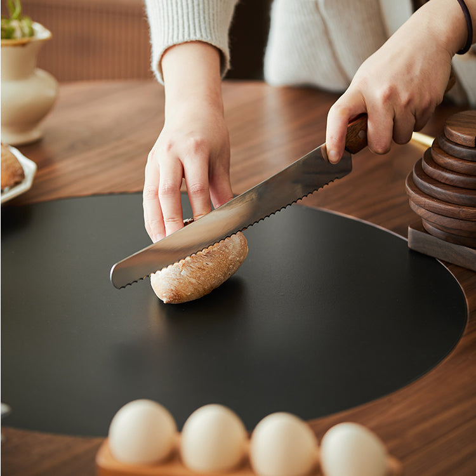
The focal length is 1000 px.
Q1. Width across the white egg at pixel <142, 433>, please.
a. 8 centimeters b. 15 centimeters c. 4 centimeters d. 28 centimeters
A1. c

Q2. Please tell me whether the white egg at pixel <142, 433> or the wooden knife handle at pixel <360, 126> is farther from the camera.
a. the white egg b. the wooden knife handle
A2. b

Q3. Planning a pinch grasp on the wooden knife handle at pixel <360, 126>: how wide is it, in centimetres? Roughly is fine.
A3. 3 centimeters

